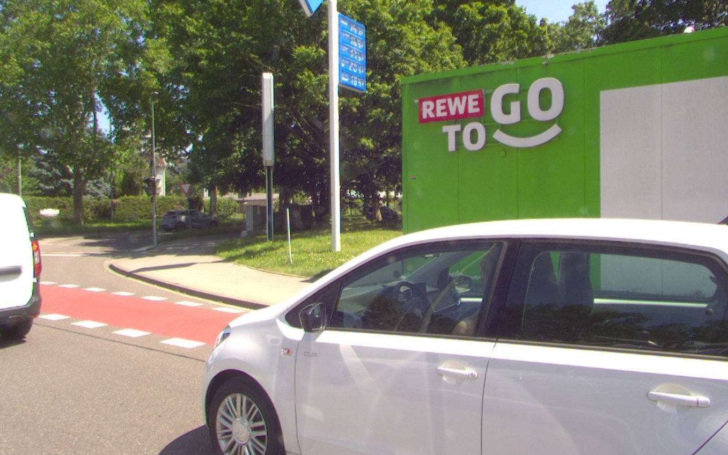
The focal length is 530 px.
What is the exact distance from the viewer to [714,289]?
7.73ft

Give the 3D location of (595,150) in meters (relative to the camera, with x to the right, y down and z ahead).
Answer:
(3.70, -1.18, 8.31)

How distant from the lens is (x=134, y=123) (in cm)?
5156

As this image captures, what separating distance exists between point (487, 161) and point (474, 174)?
327mm

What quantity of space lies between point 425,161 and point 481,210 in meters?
1.43

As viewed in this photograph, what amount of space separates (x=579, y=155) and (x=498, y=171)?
1.40 meters

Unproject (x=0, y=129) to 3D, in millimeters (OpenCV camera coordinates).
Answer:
(-28347, -7379, 41561)

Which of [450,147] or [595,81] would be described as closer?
[595,81]

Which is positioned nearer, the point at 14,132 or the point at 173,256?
the point at 173,256

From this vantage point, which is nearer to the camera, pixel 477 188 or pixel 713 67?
pixel 713 67

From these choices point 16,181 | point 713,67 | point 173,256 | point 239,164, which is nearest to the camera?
point 713,67

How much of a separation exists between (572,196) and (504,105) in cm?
190

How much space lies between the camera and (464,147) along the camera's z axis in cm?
950

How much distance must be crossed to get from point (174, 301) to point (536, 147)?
6.72 metres

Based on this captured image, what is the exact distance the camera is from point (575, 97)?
8420 millimetres

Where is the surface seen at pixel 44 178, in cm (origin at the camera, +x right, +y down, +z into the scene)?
(-3535, -524, 5901)

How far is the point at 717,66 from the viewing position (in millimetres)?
7378

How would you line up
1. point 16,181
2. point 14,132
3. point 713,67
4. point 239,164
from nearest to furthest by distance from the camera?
1. point 713,67
2. point 239,164
3. point 14,132
4. point 16,181

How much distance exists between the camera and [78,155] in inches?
1545

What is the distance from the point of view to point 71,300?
372 inches

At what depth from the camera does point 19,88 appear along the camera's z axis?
3482cm

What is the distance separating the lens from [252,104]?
75.9ft

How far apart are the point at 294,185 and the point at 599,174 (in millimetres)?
23010
